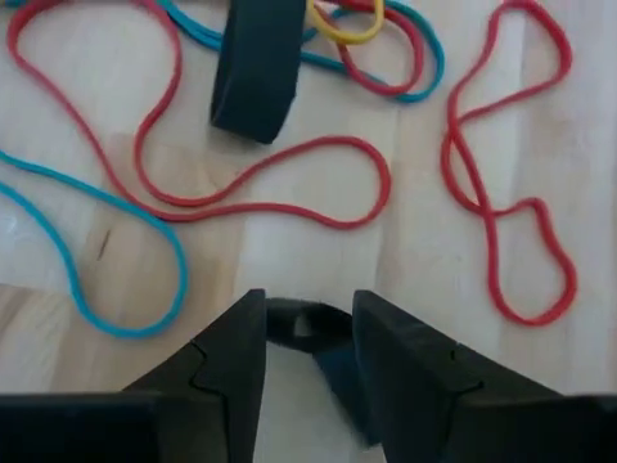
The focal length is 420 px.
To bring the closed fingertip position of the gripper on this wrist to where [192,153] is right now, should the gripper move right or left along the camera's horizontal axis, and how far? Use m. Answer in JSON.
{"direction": "left", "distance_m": 0.036}

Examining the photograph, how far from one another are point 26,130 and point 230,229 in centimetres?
6.3

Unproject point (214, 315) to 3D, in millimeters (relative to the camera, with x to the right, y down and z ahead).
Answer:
(-28, 24, 118)

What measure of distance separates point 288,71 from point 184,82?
0.110 feet

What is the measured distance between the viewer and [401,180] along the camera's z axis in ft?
0.460

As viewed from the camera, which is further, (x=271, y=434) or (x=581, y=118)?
(x=581, y=118)

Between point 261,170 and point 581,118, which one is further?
point 581,118

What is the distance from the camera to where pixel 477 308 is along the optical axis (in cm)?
14.2

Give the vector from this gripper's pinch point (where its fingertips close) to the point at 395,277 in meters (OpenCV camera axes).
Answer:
(0.027, -0.005, 0.026)

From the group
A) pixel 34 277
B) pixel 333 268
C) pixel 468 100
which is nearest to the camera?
pixel 34 277

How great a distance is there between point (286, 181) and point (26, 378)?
0.296 feet

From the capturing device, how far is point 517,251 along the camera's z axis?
0.490ft

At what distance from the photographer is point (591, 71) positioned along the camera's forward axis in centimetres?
16.9

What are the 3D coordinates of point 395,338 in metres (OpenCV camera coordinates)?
(0.016, 0.020, 0.079)

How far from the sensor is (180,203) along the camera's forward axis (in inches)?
4.64

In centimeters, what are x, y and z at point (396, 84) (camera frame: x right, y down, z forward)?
(2.9, -5.0, 14.4)

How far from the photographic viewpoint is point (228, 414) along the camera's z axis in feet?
0.187

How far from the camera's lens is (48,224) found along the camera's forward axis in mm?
108

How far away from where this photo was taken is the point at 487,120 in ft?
0.501

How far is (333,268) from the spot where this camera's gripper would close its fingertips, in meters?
0.023

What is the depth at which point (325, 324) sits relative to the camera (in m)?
0.120

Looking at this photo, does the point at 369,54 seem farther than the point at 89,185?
Yes

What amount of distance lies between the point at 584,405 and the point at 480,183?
115 millimetres

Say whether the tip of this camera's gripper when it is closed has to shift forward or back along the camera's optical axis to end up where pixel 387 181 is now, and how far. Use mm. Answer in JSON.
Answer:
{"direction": "forward", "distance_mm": 27}

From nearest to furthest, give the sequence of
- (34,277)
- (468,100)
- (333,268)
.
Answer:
(34,277), (333,268), (468,100)

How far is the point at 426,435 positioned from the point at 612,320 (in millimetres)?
126

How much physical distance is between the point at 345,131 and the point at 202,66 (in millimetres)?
49
